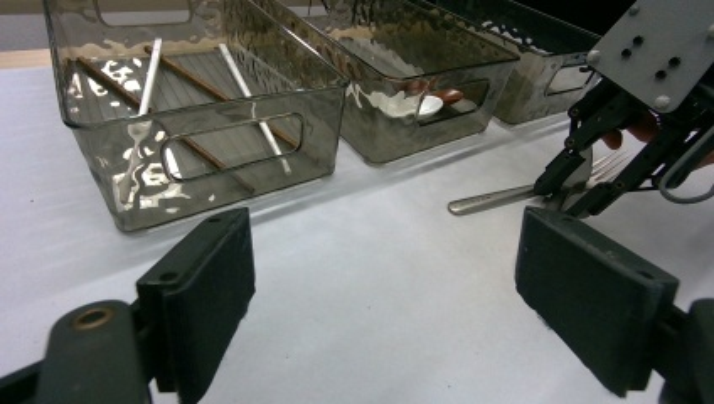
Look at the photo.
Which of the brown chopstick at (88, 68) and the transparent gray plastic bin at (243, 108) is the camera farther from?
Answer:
brown chopstick
